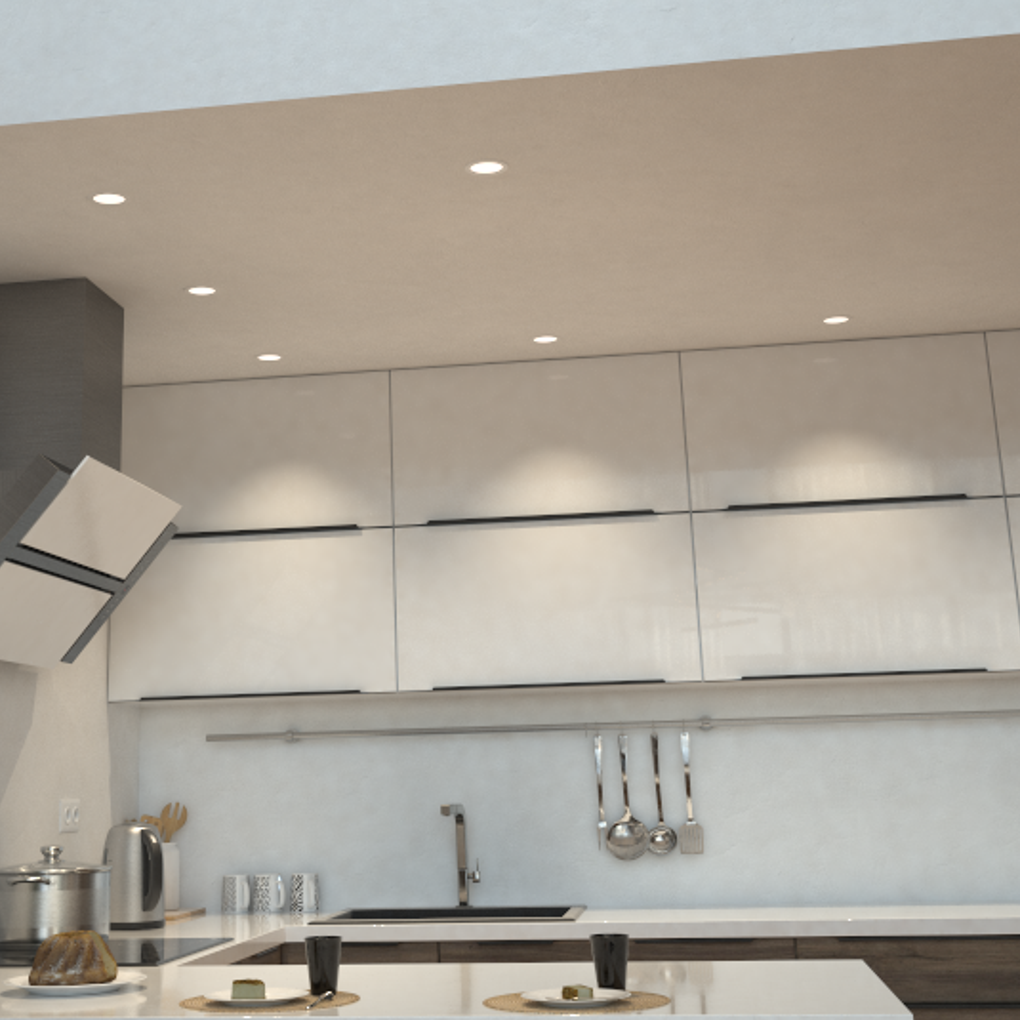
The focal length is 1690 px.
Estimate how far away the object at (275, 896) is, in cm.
497.2
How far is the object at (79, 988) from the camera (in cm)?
308.6
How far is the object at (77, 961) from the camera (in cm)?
310.9
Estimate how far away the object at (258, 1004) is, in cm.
285.4
